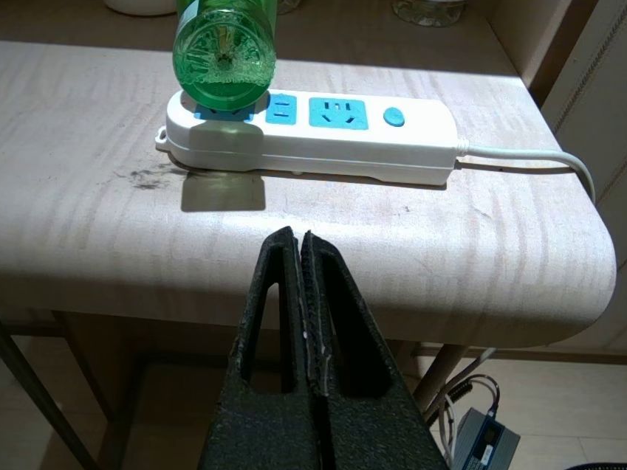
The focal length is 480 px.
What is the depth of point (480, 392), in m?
1.116
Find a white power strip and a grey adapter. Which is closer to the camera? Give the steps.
White power strip: at (344, 139), depth ≈ 26.9 cm
Grey adapter: at (484, 457), depth ≈ 98.7 cm
Comparison: 26.9 < 98.7
Closer: white power strip
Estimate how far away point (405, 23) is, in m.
0.452
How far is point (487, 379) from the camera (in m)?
1.130
